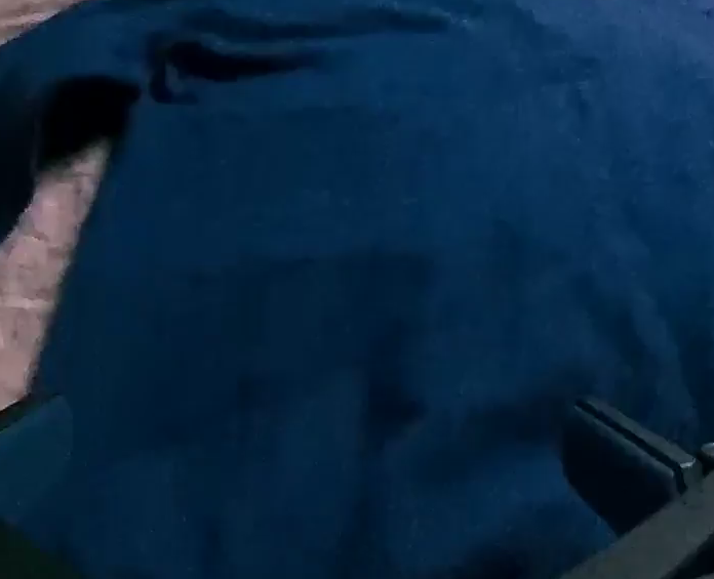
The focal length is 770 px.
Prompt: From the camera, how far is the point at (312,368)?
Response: 19.9 centimeters

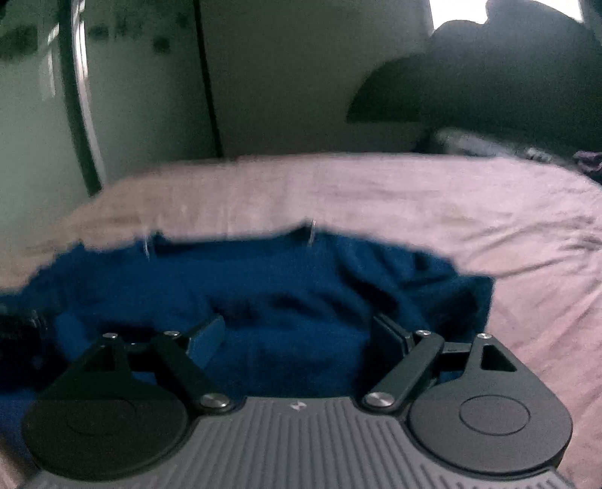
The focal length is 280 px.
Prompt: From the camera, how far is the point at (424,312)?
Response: 14.6 centimeters

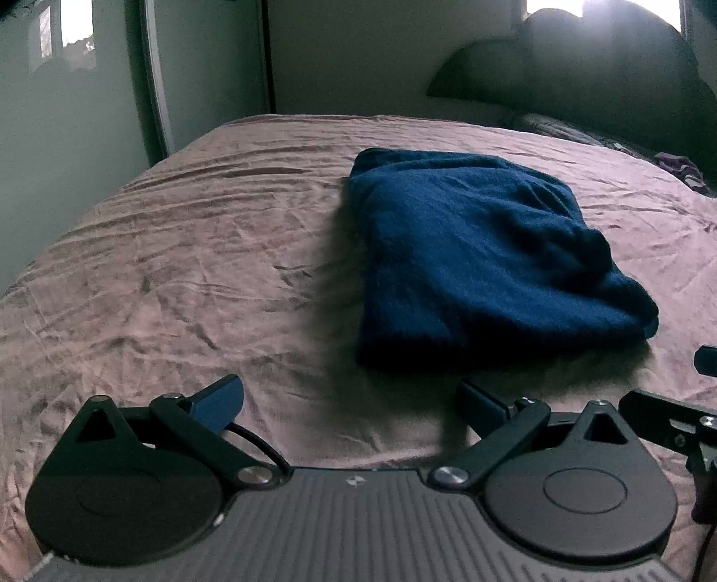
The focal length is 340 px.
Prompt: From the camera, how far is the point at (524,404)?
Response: 9.7 centimeters

